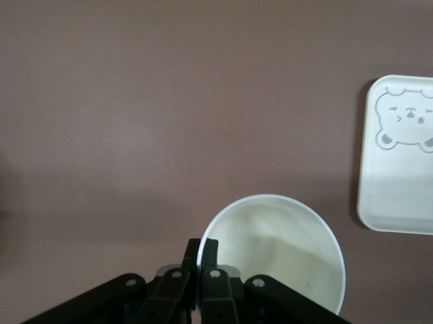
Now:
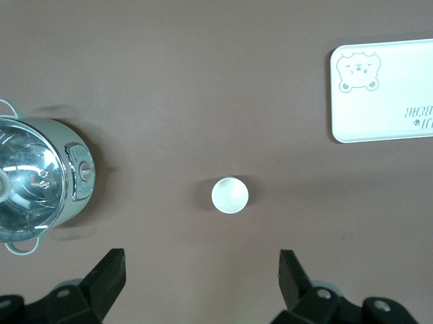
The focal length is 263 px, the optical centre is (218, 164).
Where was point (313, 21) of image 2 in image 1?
[347, 32]
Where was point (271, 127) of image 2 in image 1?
[260, 186]
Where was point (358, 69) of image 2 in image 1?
[410, 115]
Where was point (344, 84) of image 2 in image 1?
[384, 136]
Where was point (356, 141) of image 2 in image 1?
[395, 229]
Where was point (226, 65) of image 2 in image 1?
[201, 80]
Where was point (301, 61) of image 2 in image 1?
[320, 90]
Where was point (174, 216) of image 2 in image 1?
hidden
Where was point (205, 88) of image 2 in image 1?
[164, 109]
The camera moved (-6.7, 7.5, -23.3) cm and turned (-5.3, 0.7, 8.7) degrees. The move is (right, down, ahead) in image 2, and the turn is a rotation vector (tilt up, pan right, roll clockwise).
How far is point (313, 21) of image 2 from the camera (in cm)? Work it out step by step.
In image 1: (347, 32)
Lens distortion: small
With the camera's turn undone = (347, 32) rotated by (5.3, -0.7, -8.7) degrees = (326, -18)
Disparity in y = -18 - 21 = -39 px
Pixels from centre = -18 - 164 = -182 px
Depth = (focal length × move down - pixels from centre × move ahead) / disparity = (263 × 7.5 - (-182) × (-23.3)) / (-39) = (1972.5 - 4240.6) / (-39) = -2268.1 / (-39) = 58.2 cm
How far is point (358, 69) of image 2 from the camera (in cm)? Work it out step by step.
In image 1: (410, 115)
Lens distortion: small
With the camera's turn undone = (410, 115) rotated by (5.3, -0.7, -8.7) degrees = (399, 61)
Disparity in x = 399 - 358 = 41 px
Pixels from centre = 399 - 218 = 181 px
Depth = (focal length × move right - pixels from centre × move ahead) / disparity = (263 × (-6.7) - 181 × (-23.3)) / 41 = (-1762.1 - (-4217.3)) / 41 = 2455.2 / 41 = 59.9 cm
